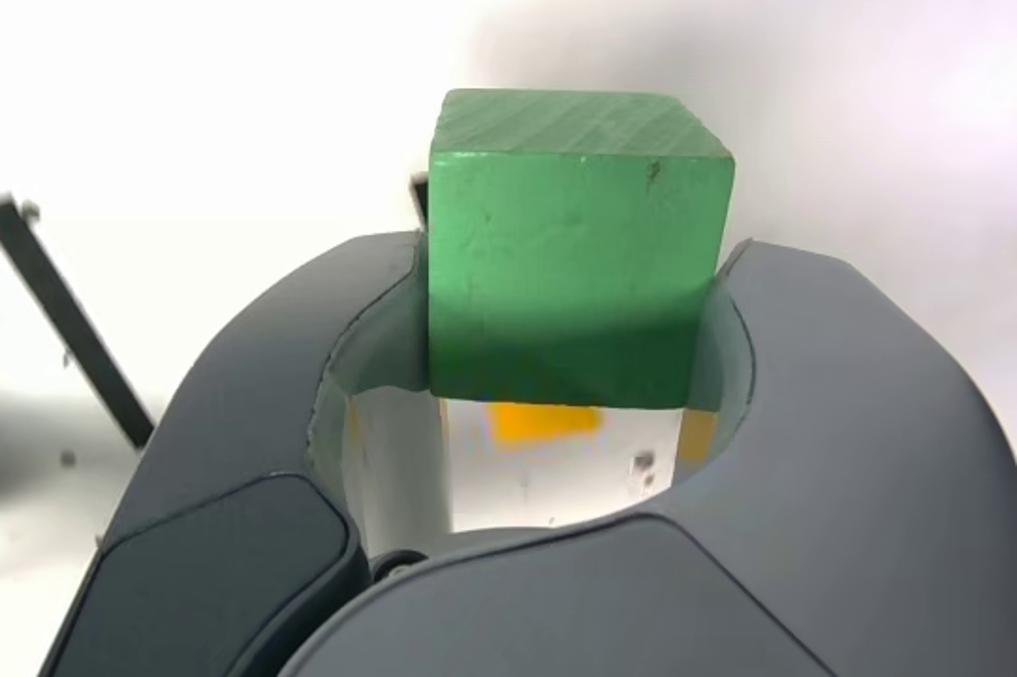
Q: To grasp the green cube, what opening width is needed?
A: roughly 3.8 cm
